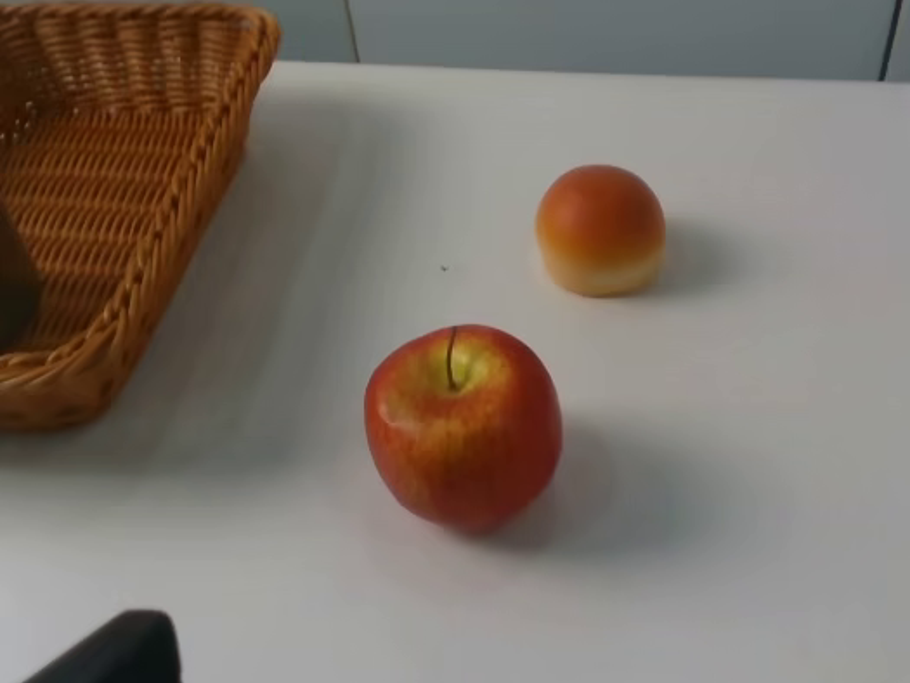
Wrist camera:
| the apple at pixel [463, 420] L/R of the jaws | Left |
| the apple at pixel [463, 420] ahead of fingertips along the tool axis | 25.6 centimeters |
